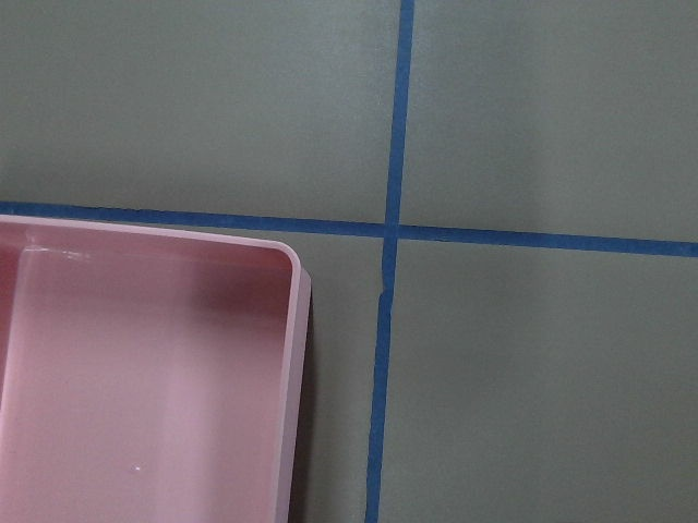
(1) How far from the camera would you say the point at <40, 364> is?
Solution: 376 mm.
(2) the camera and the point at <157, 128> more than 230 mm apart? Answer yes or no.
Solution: Yes.
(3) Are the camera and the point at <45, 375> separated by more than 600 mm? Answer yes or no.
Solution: No.
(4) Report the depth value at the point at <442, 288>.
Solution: 361 mm.
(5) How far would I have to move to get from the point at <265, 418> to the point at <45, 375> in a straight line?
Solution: 169 mm.
